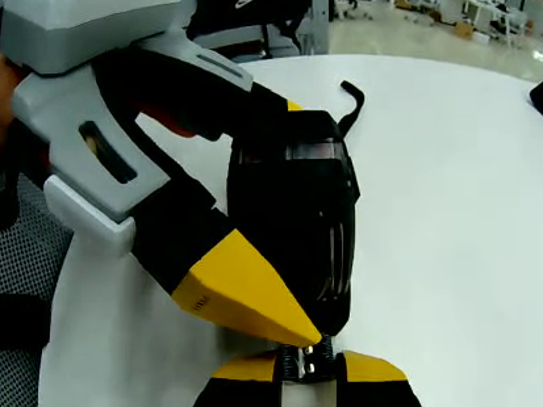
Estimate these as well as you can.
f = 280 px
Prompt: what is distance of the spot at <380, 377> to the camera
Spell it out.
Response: seven centimetres

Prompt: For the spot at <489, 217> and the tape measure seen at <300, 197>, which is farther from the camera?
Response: the spot at <489, 217>

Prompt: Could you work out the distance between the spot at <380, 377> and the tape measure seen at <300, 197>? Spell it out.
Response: six centimetres

